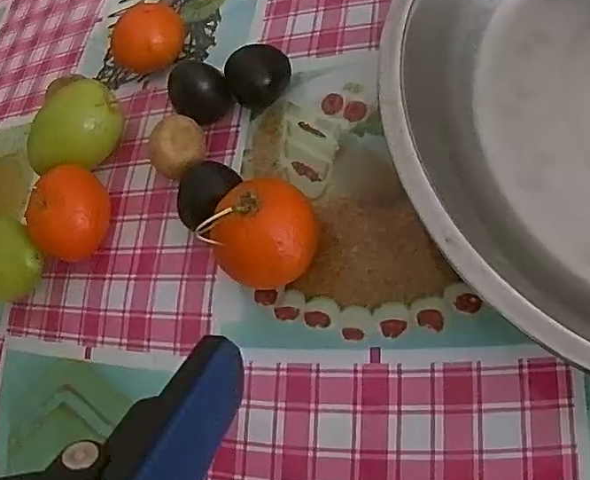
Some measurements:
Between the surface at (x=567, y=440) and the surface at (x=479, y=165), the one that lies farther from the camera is the surface at (x=479, y=165).
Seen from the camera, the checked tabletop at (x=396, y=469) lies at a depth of 6 in.
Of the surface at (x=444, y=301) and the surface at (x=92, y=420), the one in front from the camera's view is the surface at (x=444, y=301).
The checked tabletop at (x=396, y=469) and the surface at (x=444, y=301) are 2 in apart.
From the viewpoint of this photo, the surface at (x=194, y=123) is 9 in away.
